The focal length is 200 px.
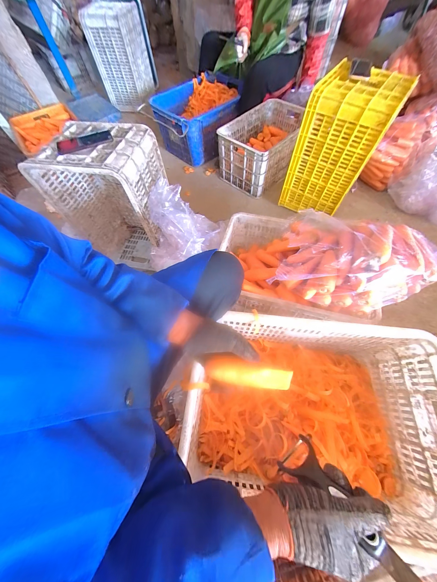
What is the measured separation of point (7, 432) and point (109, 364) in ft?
0.31

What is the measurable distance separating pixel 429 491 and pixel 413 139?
142.9 centimetres

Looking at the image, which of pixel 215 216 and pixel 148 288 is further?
pixel 215 216

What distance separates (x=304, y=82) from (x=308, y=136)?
2.833 feet

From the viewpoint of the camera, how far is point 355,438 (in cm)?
58.6

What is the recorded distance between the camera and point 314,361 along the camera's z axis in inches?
28.52

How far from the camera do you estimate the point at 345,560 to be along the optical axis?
212mm

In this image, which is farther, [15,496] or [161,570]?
[161,570]

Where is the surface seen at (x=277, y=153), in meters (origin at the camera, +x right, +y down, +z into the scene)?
(0.316, -0.733, 1.057)

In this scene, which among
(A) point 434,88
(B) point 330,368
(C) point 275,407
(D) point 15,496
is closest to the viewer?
(D) point 15,496

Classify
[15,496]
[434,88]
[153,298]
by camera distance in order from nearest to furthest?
[15,496], [153,298], [434,88]

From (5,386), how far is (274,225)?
808mm

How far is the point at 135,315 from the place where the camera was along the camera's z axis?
321 millimetres

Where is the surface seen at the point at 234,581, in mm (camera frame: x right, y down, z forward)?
(16, 290, 198)

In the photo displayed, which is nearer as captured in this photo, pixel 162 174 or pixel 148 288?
pixel 148 288

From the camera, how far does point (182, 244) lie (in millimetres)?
787

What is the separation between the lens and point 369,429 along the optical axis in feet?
1.97

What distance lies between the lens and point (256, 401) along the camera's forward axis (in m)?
0.61

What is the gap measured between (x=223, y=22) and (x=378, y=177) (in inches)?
59.21

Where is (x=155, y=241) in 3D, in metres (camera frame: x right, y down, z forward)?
(-0.264, -0.207, 0.831)

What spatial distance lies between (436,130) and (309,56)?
0.84 metres

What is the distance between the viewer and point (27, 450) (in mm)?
144

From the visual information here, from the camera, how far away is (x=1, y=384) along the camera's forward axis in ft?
0.46
